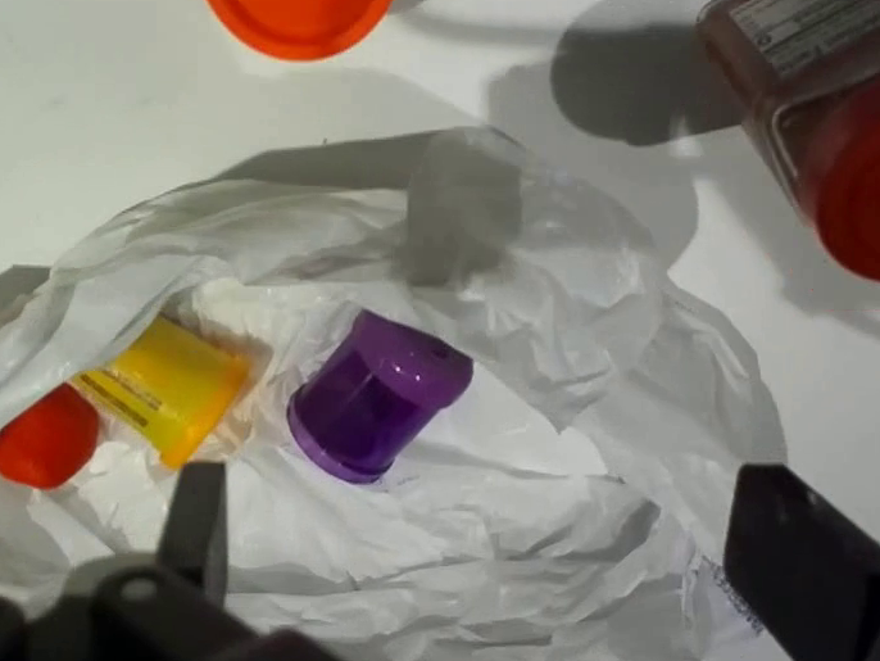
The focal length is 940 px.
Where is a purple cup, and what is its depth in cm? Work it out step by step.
Position in the image: (382, 398)
Endpoints: (327, 357), (420, 433)
Span in the image = √((420 - 327)² + (433 - 357)²) = 120 px
True span ≈ 4.3 cm
Depth = focal length · true span / span in the image = 940 · 4.3 / 120 = 33.7 cm
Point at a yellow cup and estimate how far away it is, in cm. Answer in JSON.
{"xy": [167, 386], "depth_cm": 33.4}
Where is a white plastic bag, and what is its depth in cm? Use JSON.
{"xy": [621, 322], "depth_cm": 26.0}
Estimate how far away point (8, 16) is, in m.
0.30
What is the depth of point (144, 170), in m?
0.33
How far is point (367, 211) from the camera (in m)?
0.26
